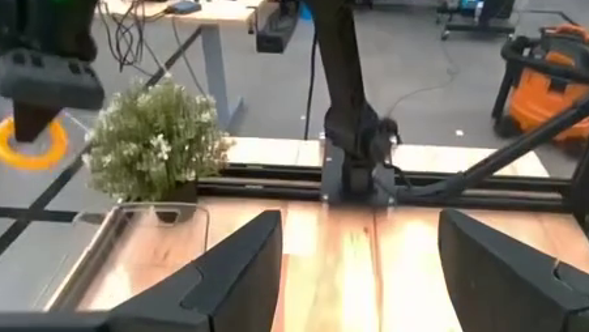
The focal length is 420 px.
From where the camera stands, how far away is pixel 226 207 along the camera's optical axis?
2.338 feet

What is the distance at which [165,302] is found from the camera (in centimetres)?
6.3

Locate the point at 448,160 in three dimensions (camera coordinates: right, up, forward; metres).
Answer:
(0.298, 0.011, 0.797)

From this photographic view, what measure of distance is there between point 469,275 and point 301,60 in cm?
339.6

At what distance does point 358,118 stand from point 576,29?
2.166 meters

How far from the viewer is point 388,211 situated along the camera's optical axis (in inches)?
27.29

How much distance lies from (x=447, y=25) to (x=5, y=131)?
405.1cm

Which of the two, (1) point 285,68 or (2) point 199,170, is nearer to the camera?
(2) point 199,170

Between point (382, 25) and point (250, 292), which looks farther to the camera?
point (382, 25)

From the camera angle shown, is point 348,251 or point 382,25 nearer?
point 348,251

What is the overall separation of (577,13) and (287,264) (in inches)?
167.87

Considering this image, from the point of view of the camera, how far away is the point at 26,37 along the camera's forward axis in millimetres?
292

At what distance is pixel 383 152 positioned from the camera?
0.676m

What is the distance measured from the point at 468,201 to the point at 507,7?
3.613 metres

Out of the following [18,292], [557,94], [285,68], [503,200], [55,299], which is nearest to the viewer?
[55,299]

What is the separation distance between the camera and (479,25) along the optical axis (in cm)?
365.4

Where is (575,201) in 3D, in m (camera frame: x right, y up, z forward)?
(0.459, -0.059, 0.657)

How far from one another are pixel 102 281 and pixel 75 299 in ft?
0.128

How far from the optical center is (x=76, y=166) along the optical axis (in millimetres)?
2295

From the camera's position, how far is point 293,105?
9.099 ft

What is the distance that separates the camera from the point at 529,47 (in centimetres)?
230.4

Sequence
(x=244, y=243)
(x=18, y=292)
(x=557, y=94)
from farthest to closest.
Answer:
(x=557, y=94)
(x=18, y=292)
(x=244, y=243)

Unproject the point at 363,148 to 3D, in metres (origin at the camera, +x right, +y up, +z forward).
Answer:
(0.107, 0.027, 0.642)
